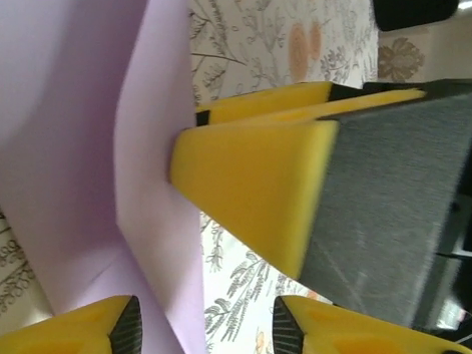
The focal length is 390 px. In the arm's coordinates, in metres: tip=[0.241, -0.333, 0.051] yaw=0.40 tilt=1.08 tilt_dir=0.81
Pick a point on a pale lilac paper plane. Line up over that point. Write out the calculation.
Pale lilac paper plane: pixel (50, 31)
Where the gripper would land: (99, 285)
Gap right in the image ≈ -0.015 m
Gap up in the image ≈ 0.068 m
Image right, in the arm's axes = (cos(yaw), sin(yaw)) = (cos(0.40), sin(0.40)) = (0.921, 0.389)
Image up, in the arm's axes = (-sin(yaw), cos(yaw)) = (-0.389, 0.921)
Move = gap right × image right + gap up × image up = -0.015 × (0.921, 0.389) + 0.068 × (-0.389, 0.921) = (-0.040, 0.057) m
New position = tip + move = (0.241, -0.333) + (-0.040, 0.057) = (0.201, -0.276) m
Length of the move = √((-0.040)² + 0.057²) = 0.070 m
Already lined up (within 0.02 m)? 0.070 ≥ 0.02, so no
